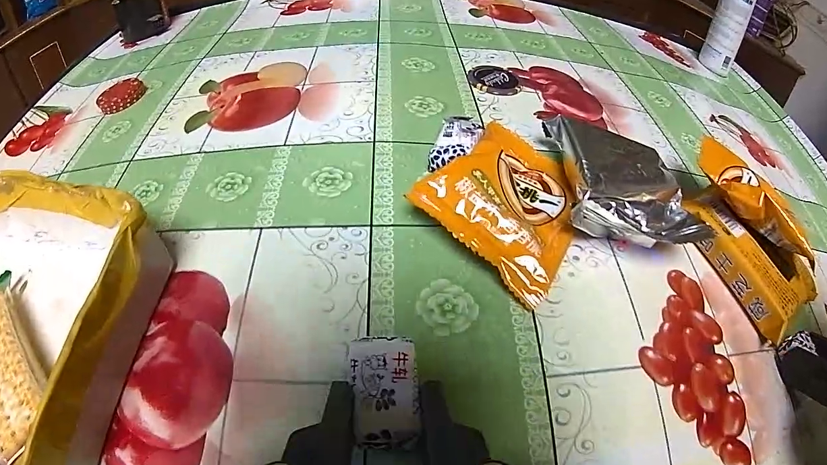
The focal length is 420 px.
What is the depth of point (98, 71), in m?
0.294
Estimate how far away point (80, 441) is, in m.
0.100
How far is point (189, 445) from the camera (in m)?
0.119
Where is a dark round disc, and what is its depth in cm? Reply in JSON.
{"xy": [494, 79], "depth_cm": 24.6}
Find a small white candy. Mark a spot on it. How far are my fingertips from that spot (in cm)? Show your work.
Where the fingertips would meet: pixel (383, 395), depth ≈ 13.1 cm
Small white candy: pixel (382, 393), depth ≈ 11.6 cm
Ahead = object depth - fingertip depth = 11.6 - 13.1 = -1.5 cm
Right of the fingertips ≈ 0.0 cm
Down from the fingertips ≈ -0.4 cm
Distance = sqrt(ahead^2 + right^2 + down^2) = sqrt((-1.5)^2 + 0.0^2 + (-0.4)^2) = 1.6 cm
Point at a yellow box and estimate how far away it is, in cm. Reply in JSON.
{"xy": [67, 276], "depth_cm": 15.0}
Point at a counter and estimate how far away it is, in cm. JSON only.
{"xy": [336, 196], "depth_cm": 18.2}
